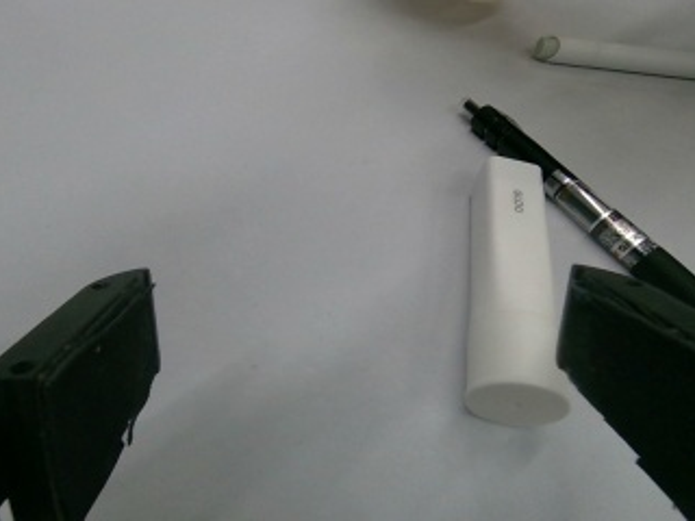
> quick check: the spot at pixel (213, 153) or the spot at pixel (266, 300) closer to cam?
the spot at pixel (266, 300)
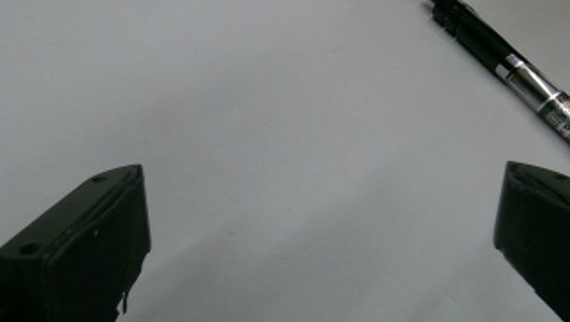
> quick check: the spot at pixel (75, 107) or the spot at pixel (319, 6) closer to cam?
the spot at pixel (75, 107)
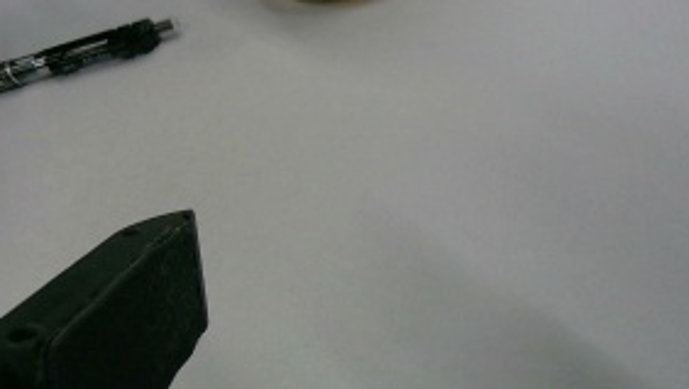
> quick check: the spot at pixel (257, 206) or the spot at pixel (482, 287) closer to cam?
the spot at pixel (482, 287)
